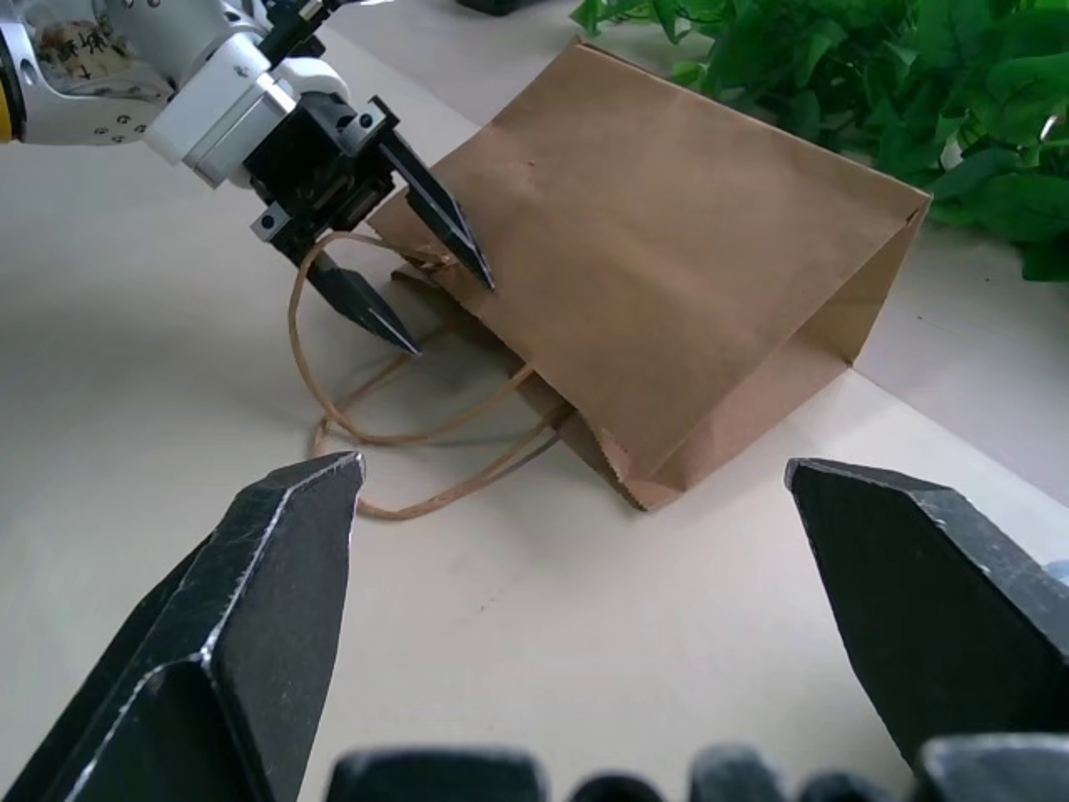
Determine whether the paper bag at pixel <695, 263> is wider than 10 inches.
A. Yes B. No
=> B
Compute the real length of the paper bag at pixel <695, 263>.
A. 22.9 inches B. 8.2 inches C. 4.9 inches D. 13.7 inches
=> B
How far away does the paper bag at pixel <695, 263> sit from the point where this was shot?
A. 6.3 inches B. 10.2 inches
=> B
